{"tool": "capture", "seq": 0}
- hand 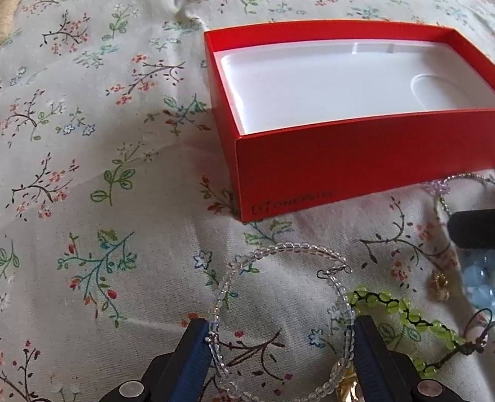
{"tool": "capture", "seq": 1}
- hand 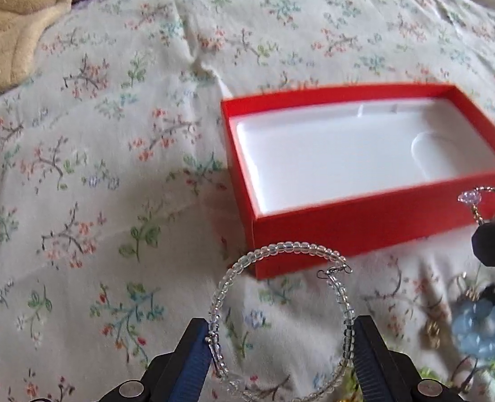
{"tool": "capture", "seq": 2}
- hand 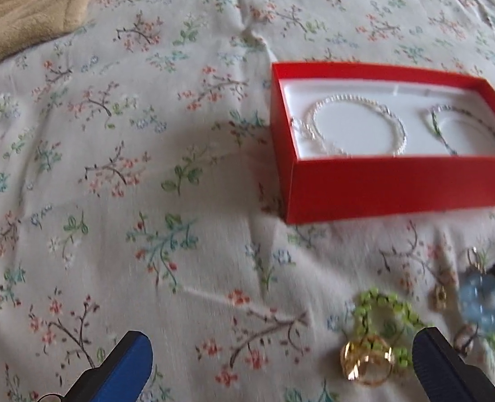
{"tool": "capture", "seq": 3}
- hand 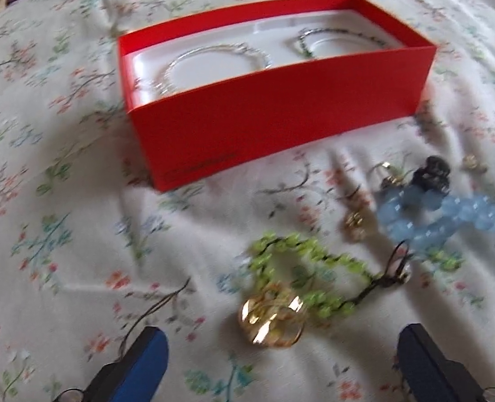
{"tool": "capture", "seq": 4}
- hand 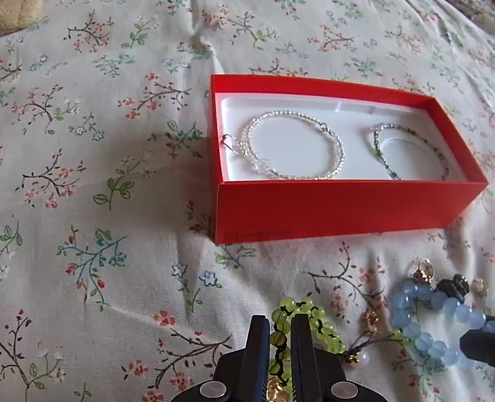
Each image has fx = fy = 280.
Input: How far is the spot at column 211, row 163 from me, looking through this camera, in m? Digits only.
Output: 0.208
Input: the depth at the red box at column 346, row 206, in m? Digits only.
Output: 0.179
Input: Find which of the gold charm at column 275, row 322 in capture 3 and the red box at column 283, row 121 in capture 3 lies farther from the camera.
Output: red box
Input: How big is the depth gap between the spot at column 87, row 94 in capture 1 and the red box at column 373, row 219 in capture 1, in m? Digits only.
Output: 0.152
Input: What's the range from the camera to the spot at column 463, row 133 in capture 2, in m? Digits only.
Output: 0.199
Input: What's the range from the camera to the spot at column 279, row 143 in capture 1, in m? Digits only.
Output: 0.195
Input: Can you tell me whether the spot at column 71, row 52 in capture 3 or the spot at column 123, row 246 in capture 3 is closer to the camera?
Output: spot at column 123, row 246 in capture 3
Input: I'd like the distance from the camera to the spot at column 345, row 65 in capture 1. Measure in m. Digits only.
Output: 0.299
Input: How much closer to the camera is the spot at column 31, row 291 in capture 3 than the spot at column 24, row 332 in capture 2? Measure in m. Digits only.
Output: 0.023
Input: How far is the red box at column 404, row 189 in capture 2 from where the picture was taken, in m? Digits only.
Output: 0.176
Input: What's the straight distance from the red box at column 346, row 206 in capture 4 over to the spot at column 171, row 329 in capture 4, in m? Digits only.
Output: 0.118
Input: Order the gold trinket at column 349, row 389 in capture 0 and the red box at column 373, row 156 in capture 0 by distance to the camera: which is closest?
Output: gold trinket
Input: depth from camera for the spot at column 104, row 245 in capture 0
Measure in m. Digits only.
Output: 0.155
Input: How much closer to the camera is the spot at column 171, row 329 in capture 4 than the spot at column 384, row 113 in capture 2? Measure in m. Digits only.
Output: 0.044
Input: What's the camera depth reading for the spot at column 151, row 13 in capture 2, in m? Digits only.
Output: 0.327
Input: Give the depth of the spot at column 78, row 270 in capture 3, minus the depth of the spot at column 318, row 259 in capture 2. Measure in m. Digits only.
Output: -0.033
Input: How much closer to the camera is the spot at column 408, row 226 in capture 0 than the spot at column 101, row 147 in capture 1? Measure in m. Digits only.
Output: 0.094
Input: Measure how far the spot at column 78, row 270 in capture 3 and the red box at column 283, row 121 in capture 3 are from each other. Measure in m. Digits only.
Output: 0.133
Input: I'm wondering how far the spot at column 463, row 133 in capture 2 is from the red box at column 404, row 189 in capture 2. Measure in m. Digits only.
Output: 0.083
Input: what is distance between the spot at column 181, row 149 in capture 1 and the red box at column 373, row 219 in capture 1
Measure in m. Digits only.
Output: 0.148
